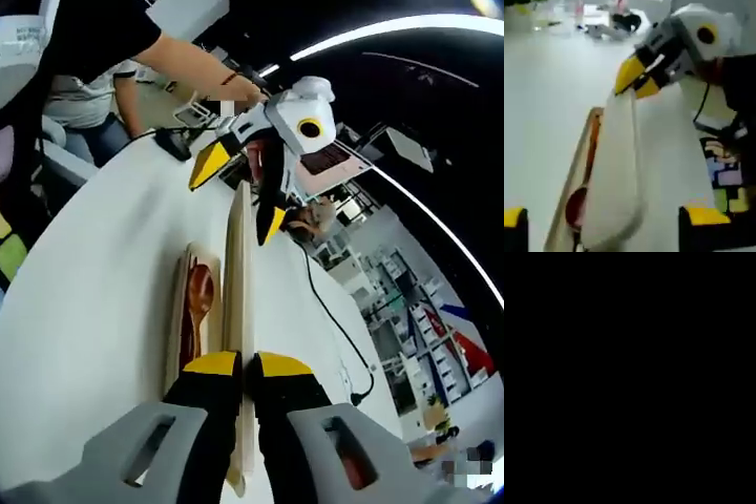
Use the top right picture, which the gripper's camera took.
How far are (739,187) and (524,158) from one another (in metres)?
0.34

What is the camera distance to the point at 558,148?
27.3 centimetres

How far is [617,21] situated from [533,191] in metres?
0.83

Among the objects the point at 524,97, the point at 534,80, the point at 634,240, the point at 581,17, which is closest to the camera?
the point at 634,240

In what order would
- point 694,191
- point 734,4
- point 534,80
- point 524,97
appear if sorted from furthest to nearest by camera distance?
point 734,4 → point 534,80 → point 524,97 → point 694,191

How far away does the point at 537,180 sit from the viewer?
0.22m

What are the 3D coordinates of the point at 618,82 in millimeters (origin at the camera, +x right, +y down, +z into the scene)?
(-13, -50, 222)

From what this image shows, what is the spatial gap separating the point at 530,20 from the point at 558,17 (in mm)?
358

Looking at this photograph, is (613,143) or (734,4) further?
(734,4)

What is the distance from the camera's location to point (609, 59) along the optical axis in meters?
0.56

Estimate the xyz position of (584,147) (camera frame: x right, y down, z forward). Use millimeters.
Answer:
(-67, 31, 284)

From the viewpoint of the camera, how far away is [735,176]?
0.953 ft

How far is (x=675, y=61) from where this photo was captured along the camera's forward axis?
0.25 metres

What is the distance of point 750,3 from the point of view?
5.481ft

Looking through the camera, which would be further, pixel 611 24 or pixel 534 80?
pixel 611 24

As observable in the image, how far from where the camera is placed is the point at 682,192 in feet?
0.83

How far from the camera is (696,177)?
0.907 ft

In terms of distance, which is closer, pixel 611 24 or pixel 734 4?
pixel 611 24

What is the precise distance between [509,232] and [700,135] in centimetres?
42.5

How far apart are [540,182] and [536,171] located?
0.063 feet

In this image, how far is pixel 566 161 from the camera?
0.849 ft

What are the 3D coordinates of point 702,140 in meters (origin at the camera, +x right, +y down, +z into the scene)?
(0.160, 0.032, 0.410)

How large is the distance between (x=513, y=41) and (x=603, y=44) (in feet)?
1.15
